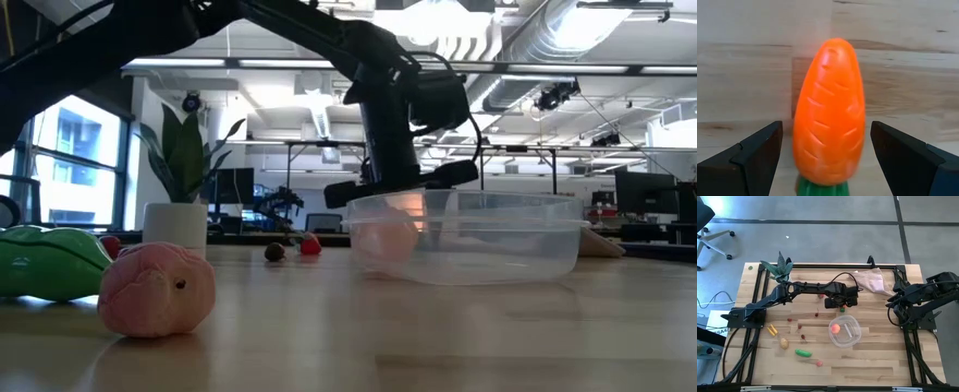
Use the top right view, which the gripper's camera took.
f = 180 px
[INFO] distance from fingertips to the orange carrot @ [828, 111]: 0.035m.
